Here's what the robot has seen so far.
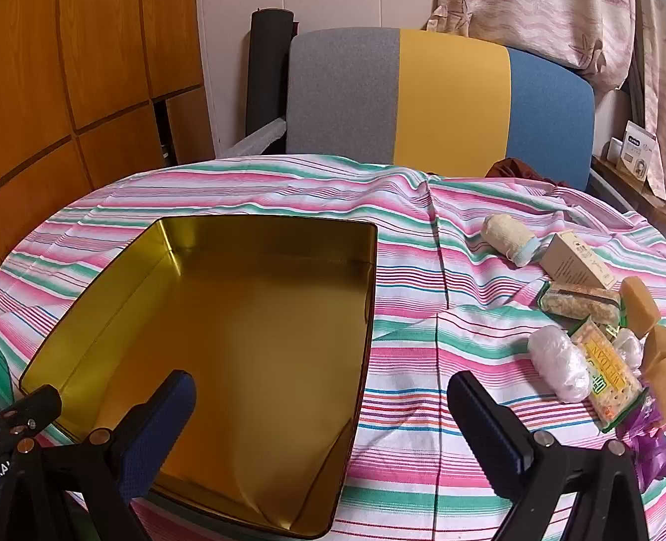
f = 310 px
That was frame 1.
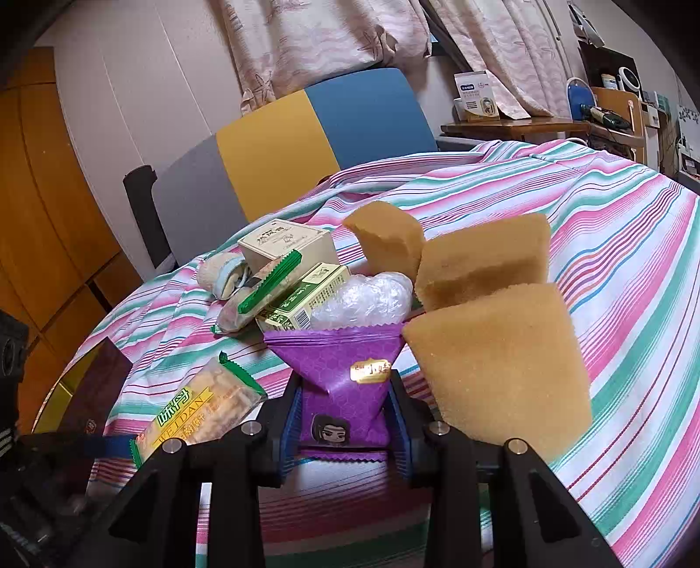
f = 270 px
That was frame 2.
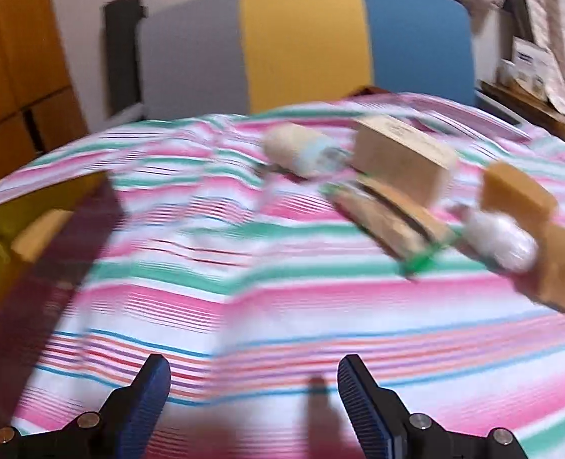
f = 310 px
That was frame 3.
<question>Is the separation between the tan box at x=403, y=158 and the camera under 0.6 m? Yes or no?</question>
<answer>yes</answer>
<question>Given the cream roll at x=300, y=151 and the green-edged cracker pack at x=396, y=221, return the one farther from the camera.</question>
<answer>the cream roll</answer>
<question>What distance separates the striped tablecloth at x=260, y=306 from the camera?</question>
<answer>0.174 m</answer>
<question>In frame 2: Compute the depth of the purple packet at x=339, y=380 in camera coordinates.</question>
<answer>0.087 m</answer>
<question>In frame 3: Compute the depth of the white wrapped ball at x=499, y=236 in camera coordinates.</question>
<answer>0.182 m</answer>
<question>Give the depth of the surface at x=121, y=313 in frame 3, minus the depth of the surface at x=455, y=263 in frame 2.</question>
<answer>0.037 m</answer>
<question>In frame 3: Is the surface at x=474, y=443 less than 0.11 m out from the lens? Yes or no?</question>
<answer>yes</answer>
